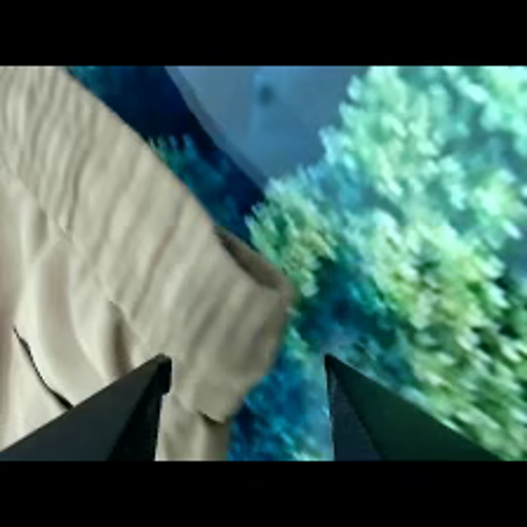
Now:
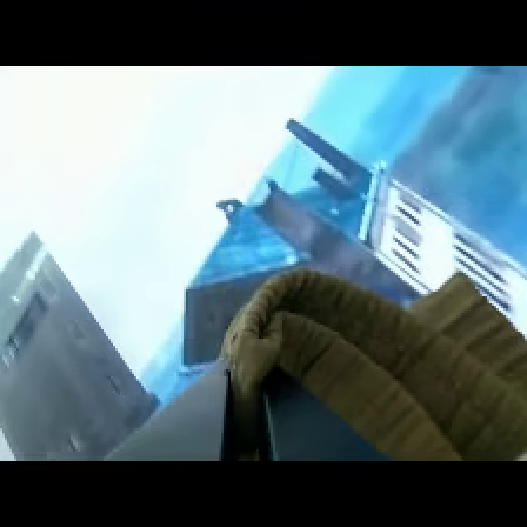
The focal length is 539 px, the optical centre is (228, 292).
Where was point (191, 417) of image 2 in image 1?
on the gripper
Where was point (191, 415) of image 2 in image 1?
on the gripper
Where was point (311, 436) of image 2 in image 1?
on the gripper
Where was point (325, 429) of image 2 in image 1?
on the gripper
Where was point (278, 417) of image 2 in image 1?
on the gripper
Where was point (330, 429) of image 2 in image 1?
on the gripper
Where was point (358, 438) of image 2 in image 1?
on the gripper
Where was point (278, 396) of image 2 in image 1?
on the gripper
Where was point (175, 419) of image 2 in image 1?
on the gripper
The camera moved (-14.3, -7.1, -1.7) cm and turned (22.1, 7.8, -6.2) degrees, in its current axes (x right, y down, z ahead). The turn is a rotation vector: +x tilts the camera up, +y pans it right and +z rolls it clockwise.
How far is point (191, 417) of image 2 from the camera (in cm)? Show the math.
Same point in image 1: it moves with the camera, so can't triangulate
Estimated depth: about 11.9 cm
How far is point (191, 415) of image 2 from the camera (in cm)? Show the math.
Same point in image 1: it moves with the camera, so can't triangulate
Estimated depth: about 12.0 cm
